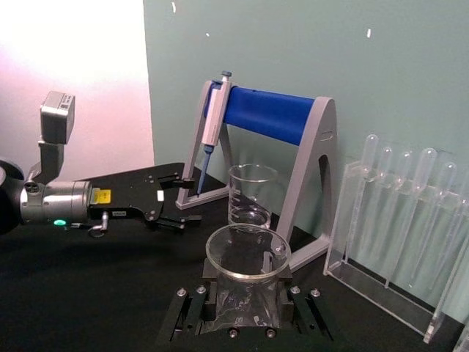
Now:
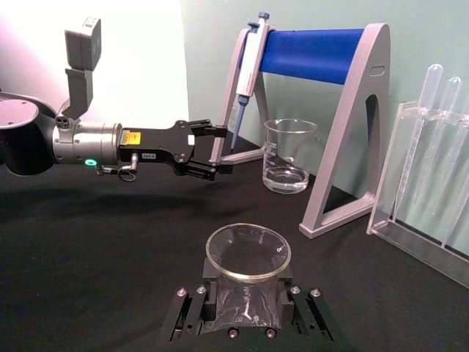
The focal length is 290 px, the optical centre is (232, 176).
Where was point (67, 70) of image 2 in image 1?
[40, 143]
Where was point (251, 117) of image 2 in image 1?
[216, 156]
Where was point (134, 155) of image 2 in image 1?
[104, 214]
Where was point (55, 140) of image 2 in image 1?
[23, 203]
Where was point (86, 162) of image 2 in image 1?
[55, 222]
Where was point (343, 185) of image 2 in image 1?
[303, 226]
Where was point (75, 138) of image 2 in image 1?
[45, 200]
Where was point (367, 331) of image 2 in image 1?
out of view
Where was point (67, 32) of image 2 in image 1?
[43, 113]
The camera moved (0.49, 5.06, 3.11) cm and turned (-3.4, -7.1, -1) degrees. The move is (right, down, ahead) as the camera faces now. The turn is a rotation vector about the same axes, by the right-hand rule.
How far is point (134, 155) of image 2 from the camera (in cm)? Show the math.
Same point in image 1: (104, 214)
Lens distortion: small
With the camera's turn undone = (104, 214) rotated by (3.4, 7.1, 1) degrees = (145, 193)
Disparity in y = 193 - 155 = 38 px
Pixels from centre = 193 - 176 = 17 px
Depth = (focal length · move down - pixels from centre · move ahead) / disparity = (290 · 5.06 - 17 · 3.11) / 38 = (1467.4 - 52.87) / 38 = 1414.53 / 38 = 37.2 cm
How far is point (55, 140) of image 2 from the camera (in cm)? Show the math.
Same point in image 1: (23, 203)
Lens distortion: small
With the camera's turn undone = (23, 203) rotated by (3.4, 7.1, 1) degrees = (74, 181)
Disparity in y = 181 - 140 = 41 px
Pixels from centre = 181 - 176 = 5 px
Depth = (focal length · move down - pixels from centre · move ahead) / disparity = (290 · 5.06 - 5 · 3.11) / 41 = (1467.4 - 15.55) / 41 = 1451.85 / 41 = 35.4 cm
